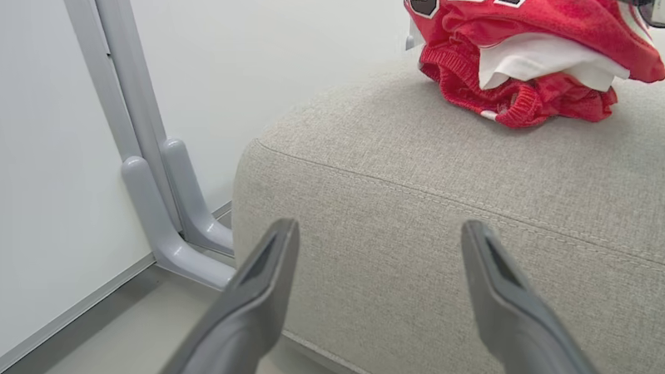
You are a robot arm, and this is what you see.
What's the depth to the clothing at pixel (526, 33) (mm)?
Roughly 308mm
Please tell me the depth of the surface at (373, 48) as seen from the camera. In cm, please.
Roughly 115.6cm
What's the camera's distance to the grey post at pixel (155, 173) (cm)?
Roughly 64.4cm
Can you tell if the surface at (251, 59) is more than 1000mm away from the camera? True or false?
False
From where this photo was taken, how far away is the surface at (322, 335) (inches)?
Roughly 16.5in
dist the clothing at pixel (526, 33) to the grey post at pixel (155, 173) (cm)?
Roughly 54.4cm
